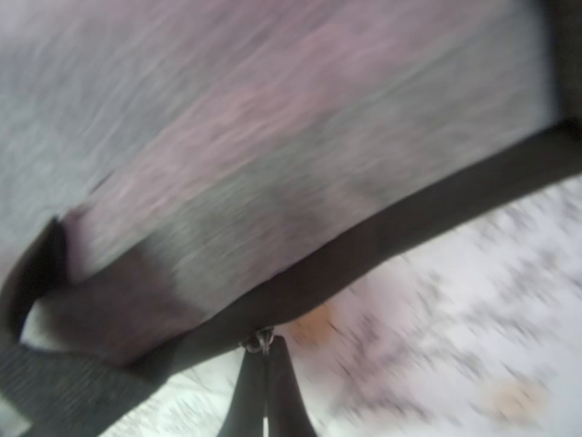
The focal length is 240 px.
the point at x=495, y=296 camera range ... 9.0 cm.
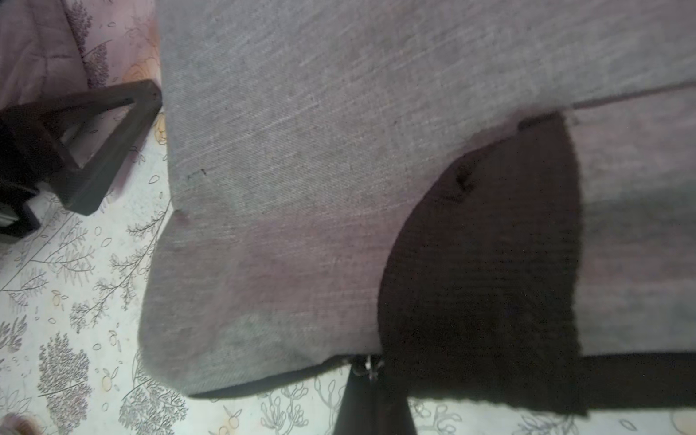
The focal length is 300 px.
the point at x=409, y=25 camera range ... 10.3 cm.
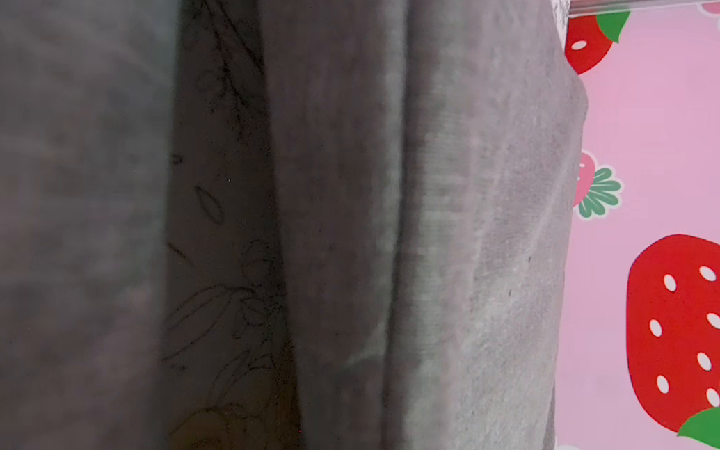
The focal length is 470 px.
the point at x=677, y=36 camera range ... 47.4 cm.
